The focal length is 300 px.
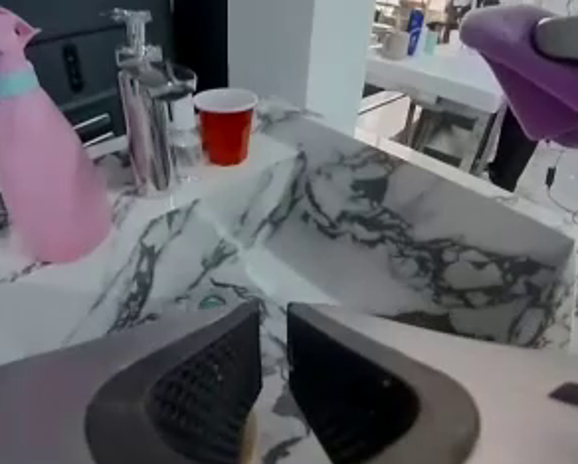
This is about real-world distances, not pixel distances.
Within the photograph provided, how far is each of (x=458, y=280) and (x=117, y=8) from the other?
0.670 metres

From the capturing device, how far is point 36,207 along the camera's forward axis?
0.598 ft

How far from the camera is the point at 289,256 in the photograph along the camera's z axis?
42.4 centimetres

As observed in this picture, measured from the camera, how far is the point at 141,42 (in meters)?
0.197

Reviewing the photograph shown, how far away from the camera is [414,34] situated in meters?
0.907

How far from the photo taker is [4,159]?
155 mm

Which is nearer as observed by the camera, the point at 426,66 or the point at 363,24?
the point at 363,24

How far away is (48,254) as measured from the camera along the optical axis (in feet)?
0.688

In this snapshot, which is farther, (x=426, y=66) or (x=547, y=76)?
(x=426, y=66)

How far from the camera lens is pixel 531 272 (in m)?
0.260

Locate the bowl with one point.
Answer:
(250, 441)

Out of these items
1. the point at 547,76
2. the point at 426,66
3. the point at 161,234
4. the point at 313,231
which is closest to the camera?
the point at 547,76

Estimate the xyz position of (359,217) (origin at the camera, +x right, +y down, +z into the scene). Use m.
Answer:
(0.091, -0.018, 0.386)

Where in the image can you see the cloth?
[559, 78]

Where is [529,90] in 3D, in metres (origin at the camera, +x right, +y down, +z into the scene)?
(0.162, -0.085, 0.154)

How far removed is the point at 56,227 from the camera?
0.657 ft

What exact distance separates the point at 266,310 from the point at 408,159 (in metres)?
0.236

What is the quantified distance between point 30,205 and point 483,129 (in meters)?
0.901

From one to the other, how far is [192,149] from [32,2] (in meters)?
0.371
